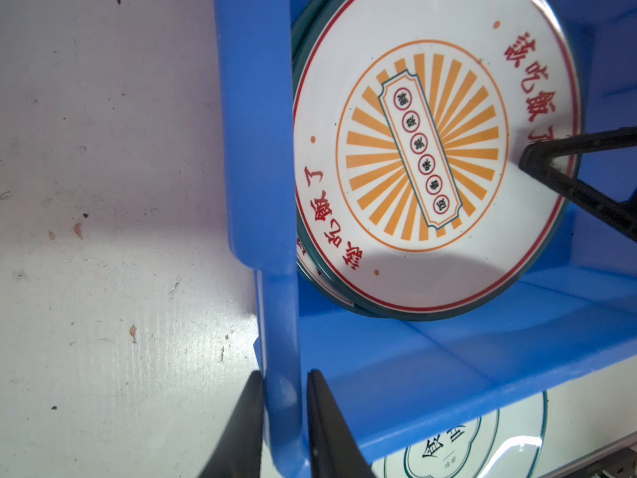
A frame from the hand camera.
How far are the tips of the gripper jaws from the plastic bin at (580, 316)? 21.4 centimeters
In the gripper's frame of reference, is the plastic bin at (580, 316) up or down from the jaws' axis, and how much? 3.7 centimeters down
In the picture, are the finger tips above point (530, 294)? no
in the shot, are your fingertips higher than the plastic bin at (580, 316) no
